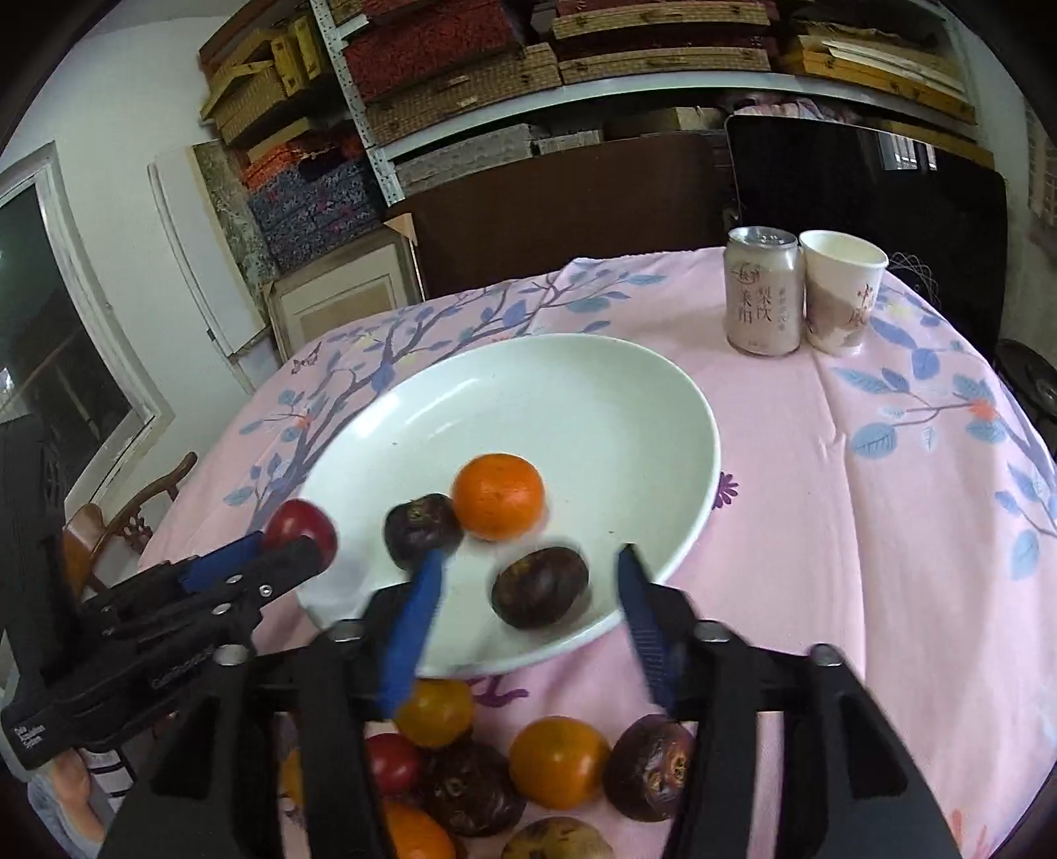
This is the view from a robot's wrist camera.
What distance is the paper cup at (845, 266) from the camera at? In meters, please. 0.193 meters.
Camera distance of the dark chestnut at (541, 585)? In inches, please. 6.3 inches.
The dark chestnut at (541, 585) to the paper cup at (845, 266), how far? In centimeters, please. 27.8 centimeters.
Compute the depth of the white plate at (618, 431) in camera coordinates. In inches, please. 9.8 inches.
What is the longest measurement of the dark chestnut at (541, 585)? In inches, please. 1.7 inches.
